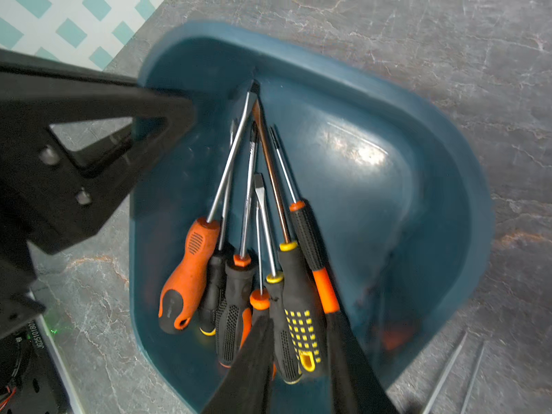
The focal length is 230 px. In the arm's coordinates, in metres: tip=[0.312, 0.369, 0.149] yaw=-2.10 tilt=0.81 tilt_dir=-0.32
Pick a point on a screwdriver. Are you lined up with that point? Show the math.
Screwdriver: pixel (287, 367)
Spot straight below the gripper: (321, 312)
Offset right in the image ≈ -0.028 m
Offset up in the image ≈ -0.037 m
Image right, in the arm's axes = (cos(yaw), sin(yaw)) = (cos(-2.10), sin(-2.10)) = (-0.505, -0.863)
Image up, in the arm's axes = (-sin(yaw), cos(yaw)) = (0.863, -0.505)
Move = offset right · image right + offset up · image up = -0.028 · (-0.505, -0.863) + (-0.037) · (0.863, -0.505) = (-0.018, 0.043) m
Goal = tip + move = (0.312, 0.369) + (-0.018, 0.043) = (0.294, 0.412) m
Distance to move = √((-0.018)² + 0.043²) = 0.047 m
Lined up (within 0.02 m)? 0.047 ≥ 0.02, so no
